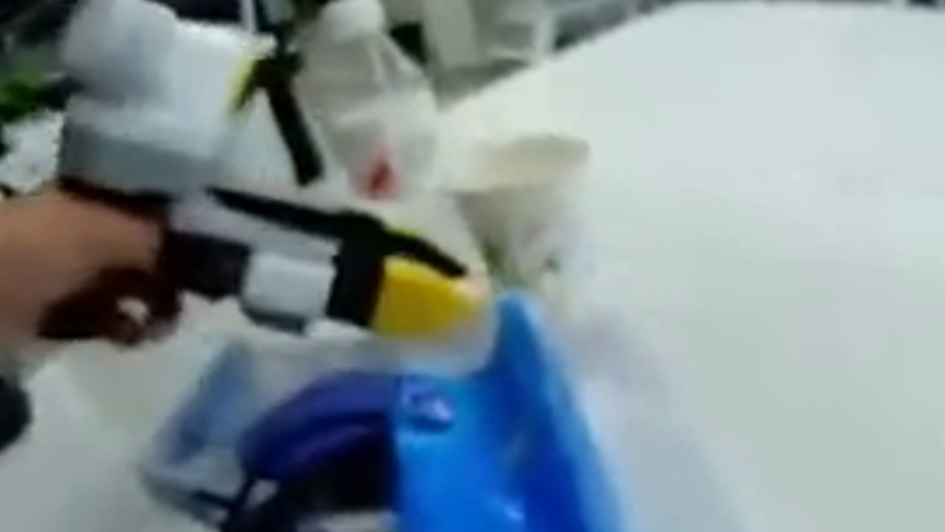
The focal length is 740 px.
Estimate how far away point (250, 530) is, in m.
0.288
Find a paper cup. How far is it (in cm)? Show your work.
Position in the image: (516, 190)
Edges: (463, 213), (582, 213)
Size in pixels = 582 - 463 = 119 px
True size ≈ 5.7 cm
Depth = focal length × true size / size in pixels = 740 × 5.7 / 119 = 35.4 cm
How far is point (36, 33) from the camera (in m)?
3.783
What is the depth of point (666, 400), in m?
0.223
